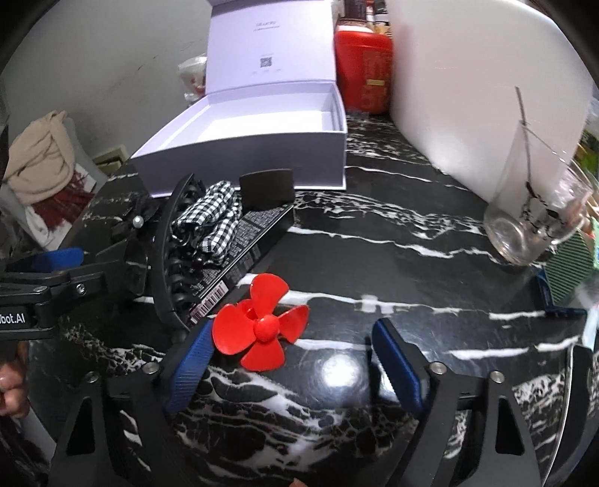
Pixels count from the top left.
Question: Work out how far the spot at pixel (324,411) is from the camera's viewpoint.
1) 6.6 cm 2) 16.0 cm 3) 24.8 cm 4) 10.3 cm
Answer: 4)

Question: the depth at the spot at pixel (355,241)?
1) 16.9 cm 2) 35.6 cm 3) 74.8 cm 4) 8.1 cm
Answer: 1)

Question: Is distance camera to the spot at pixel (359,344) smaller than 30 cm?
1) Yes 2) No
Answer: 1)

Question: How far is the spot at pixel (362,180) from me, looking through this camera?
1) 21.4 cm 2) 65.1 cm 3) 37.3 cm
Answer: 1)

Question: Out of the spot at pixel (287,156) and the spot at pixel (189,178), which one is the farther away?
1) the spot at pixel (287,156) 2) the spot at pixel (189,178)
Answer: 1)

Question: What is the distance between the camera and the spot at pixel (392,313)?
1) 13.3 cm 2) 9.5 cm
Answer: 1)

